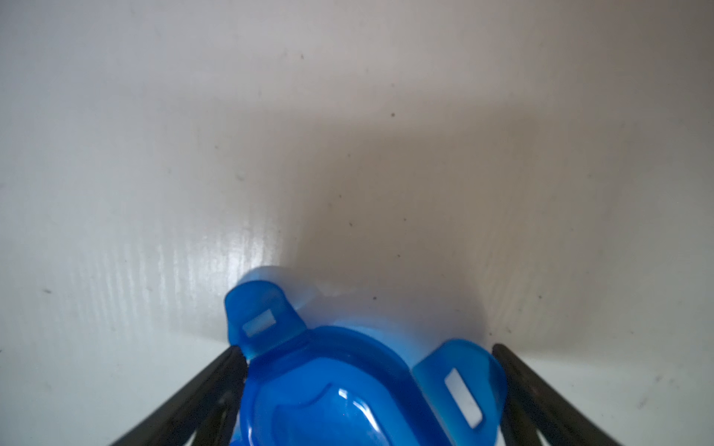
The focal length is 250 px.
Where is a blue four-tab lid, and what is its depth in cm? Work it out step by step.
Pixel: (333, 389)
Edge pixels: (250, 363), (498, 363)
Apparent size = 498 − 250 = 248 px
Physical size ≈ 8.7 cm
Distance = focal length × physical size ÷ apparent size = 250 × 8.7 ÷ 248 = 8.8 cm
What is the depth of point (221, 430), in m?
0.083
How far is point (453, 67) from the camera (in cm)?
7.8
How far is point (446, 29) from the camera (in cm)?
7.5
